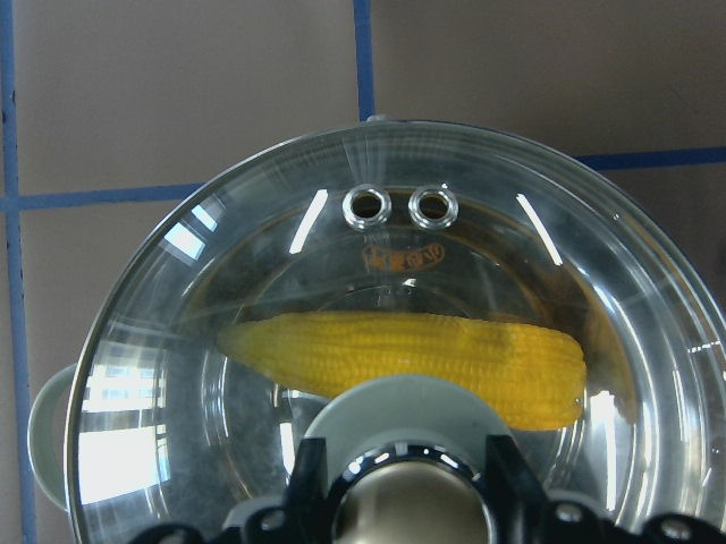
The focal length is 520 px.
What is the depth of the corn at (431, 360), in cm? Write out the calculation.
Actual size ≈ 16.8 cm
Endpoints: (228, 327), (583, 386)
Size in the image = √((583 − 228)² + (386 − 327)²) = 360 px
Distance = focal length × actual size ÷ size in the image = 520 × 16.8 ÷ 360 = 24.3 cm
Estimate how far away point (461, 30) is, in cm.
33.8
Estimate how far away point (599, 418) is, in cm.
23.4
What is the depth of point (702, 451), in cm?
19.3
